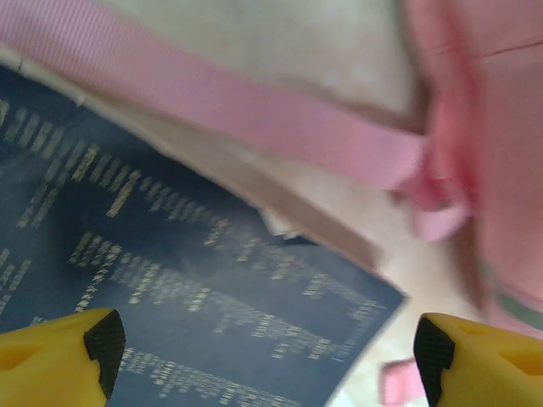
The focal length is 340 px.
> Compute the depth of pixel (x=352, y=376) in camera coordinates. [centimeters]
18.2 centimeters
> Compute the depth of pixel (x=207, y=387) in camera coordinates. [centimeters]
13.7 centimeters
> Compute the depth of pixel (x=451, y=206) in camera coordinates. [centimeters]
14.6 centimeters
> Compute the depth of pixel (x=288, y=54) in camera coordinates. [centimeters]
13.8 centimeters
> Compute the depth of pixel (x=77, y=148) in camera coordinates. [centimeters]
10.0 centimeters
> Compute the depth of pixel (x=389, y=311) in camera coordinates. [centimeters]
15.5 centimeters
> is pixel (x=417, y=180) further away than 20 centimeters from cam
no
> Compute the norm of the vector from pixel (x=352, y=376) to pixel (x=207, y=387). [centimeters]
8.7 centimeters
